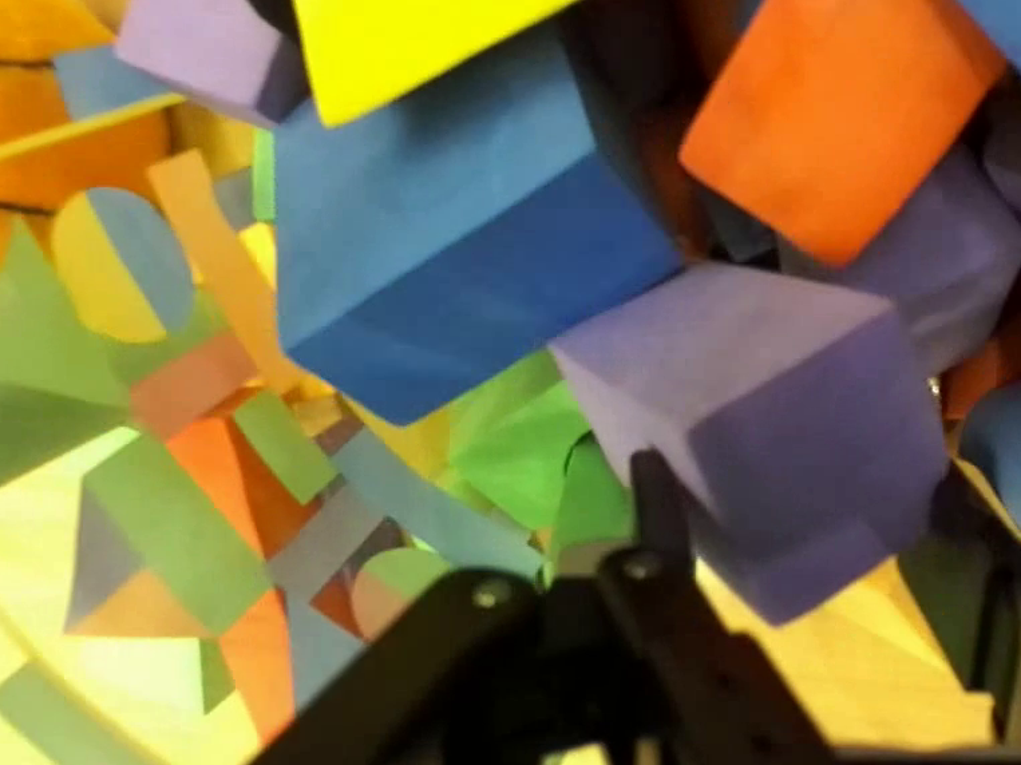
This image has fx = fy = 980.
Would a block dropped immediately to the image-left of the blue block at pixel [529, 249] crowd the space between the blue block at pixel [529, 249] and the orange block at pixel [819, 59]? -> no
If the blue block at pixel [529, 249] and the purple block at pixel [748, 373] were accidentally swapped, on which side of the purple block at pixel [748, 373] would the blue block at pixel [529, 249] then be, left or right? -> right
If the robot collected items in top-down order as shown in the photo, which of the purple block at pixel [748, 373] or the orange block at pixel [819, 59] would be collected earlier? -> the orange block
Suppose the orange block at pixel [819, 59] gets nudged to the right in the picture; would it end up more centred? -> no
